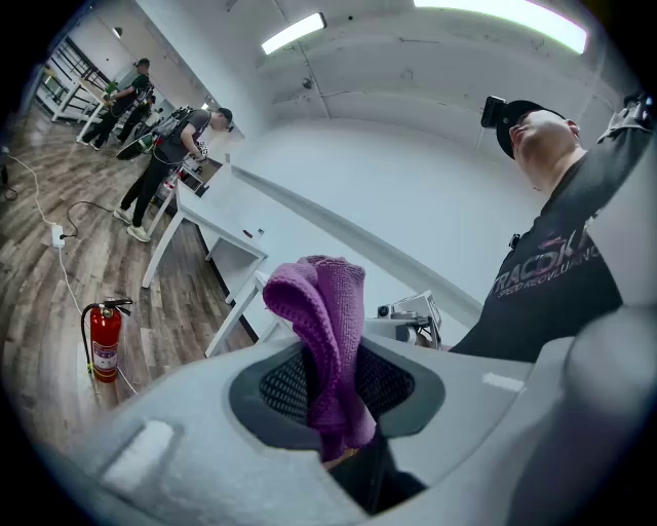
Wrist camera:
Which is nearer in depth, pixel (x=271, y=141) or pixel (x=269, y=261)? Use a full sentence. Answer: Between pixel (x=269, y=261) and pixel (x=271, y=141), the nearer to the camera turns out to be pixel (x=269, y=261).
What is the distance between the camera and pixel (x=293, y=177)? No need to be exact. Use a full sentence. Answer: In camera coordinates, pixel (x=293, y=177) has a depth of 1.7 metres.
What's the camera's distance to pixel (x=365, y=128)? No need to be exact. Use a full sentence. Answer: Pixel (x=365, y=128) has a depth from the camera of 1.6 metres.
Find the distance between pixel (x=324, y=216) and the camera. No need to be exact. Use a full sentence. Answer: The picture puts pixel (x=324, y=216) at a depth of 1.5 metres.
